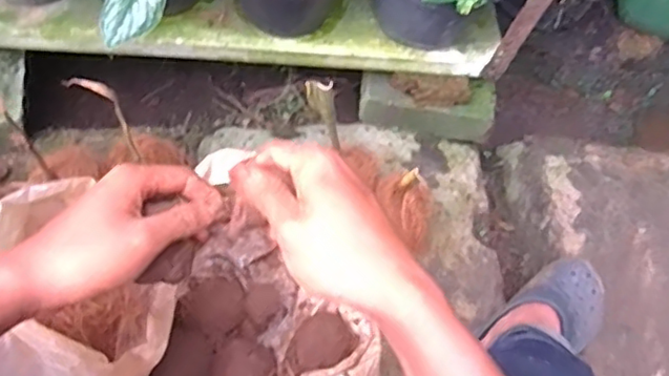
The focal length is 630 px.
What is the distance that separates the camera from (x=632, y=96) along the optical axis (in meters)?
1.273

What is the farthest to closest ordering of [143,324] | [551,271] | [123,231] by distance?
[551,271]
[143,324]
[123,231]

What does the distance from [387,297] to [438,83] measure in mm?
616

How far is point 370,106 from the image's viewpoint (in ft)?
3.230

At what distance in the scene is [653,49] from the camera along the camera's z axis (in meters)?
1.223

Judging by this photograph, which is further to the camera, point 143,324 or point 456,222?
point 456,222

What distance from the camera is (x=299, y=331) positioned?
0.834 metres

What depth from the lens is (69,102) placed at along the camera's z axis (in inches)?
41.64

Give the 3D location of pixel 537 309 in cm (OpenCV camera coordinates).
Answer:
(26.4, 15.3, 86.2)

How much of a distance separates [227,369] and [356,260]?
0.477 metres

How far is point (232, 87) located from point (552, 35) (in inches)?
23.60

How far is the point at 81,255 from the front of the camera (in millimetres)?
388

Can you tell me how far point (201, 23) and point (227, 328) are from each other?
16.13 inches

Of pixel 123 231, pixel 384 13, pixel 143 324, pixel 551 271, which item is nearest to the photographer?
pixel 123 231

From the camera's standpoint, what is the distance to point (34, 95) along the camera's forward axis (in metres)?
1.045

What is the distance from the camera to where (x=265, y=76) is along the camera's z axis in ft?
3.778

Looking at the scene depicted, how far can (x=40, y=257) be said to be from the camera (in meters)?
0.387

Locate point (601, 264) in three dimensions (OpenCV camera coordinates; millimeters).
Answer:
(403, 109, 991)

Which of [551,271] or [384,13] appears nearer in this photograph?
[384,13]

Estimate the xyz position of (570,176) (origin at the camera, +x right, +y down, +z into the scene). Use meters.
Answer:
(0.384, -0.023, 1.047)

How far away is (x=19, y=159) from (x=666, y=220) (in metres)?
0.989

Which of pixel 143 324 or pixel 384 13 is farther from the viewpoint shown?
pixel 384 13

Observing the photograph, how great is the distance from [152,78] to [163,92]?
3.2 centimetres
